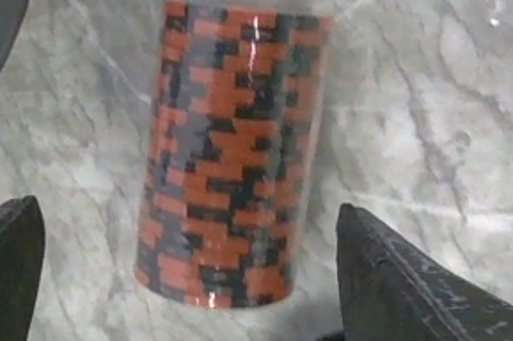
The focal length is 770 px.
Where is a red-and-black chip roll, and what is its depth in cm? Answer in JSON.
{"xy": [233, 155], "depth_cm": 16.3}
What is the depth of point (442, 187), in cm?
18.8
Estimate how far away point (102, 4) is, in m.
0.210
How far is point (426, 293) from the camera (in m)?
0.097
